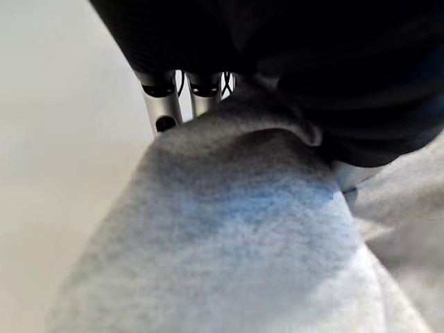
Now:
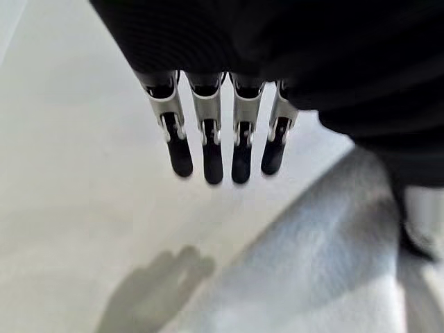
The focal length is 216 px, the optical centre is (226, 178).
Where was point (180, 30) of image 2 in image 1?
on the gripper
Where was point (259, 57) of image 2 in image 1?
on the gripper
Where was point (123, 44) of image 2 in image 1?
on the gripper
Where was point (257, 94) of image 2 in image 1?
moved
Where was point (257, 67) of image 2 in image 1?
on the gripper
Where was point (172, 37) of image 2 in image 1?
on the gripper
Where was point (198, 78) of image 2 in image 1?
on the gripper
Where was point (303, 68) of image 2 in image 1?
on the gripper
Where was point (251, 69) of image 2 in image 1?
on the gripper
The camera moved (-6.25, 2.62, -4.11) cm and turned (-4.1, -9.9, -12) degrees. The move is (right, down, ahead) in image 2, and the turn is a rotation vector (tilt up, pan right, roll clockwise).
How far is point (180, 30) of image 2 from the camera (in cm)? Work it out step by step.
In image 1: it moves with the camera, so can't triangulate
Depth ≈ 5.9 cm
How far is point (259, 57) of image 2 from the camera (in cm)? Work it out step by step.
In image 1: it moves with the camera, so can't triangulate
Depth ≈ 6.0 cm
